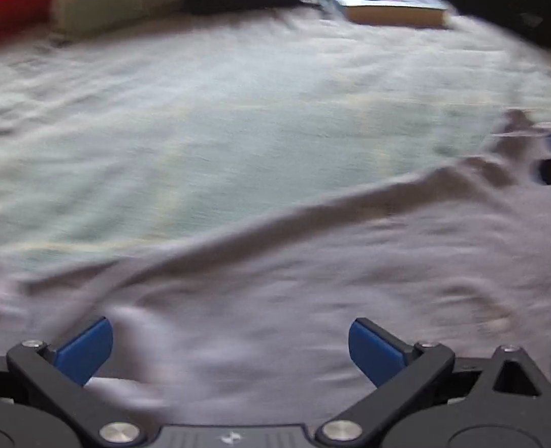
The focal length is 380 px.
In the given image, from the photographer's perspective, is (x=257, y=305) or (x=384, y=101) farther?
(x=384, y=101)

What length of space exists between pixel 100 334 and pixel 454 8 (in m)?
0.826

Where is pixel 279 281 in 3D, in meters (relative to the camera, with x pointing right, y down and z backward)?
(0.002, 0.031, -0.202)

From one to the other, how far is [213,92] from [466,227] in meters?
0.257

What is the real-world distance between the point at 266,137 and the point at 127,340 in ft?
0.622

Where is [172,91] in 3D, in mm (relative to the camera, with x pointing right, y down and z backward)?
(-101, -134, -357)

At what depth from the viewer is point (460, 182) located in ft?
0.845

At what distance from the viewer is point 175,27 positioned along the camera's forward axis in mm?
502

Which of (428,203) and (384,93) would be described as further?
(384,93)

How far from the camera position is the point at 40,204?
0.244 m

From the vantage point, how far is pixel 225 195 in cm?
25.4

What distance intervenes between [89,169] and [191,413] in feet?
0.678

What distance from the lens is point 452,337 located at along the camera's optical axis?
18.2 centimetres

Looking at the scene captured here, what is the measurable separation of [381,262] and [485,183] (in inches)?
4.93

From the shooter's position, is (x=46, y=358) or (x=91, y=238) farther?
(x=91, y=238)

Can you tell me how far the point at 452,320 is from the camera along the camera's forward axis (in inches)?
7.41

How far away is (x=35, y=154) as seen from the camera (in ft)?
0.944

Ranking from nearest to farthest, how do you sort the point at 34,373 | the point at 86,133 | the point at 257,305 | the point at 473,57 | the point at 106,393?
the point at 34,373, the point at 106,393, the point at 257,305, the point at 86,133, the point at 473,57

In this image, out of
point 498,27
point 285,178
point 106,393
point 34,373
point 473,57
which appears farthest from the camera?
point 498,27

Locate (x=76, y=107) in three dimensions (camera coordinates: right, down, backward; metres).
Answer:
(-0.204, -0.123, -0.344)

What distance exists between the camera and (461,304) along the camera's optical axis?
194 millimetres

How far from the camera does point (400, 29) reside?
0.497m

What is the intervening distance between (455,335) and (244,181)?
16.9cm
